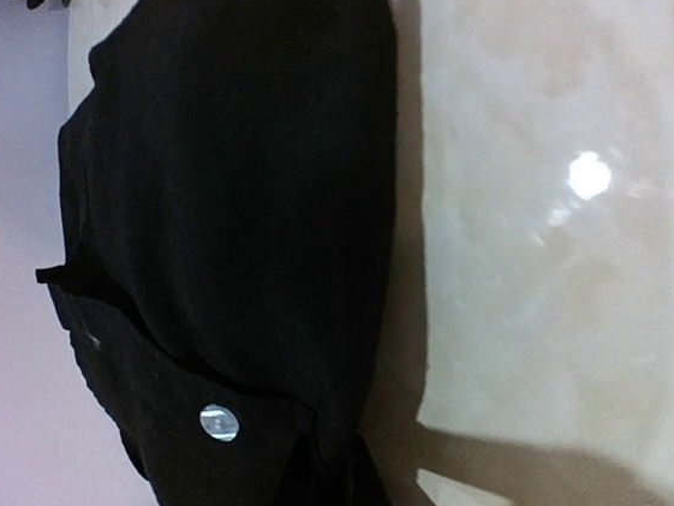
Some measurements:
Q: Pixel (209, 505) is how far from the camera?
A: roughly 0.119 metres
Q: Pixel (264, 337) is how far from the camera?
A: roughly 0.089 metres
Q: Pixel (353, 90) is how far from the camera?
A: roughly 0.068 metres
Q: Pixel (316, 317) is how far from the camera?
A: roughly 0.080 metres
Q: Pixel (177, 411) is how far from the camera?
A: roughly 0.121 metres
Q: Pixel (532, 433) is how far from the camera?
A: roughly 0.064 metres
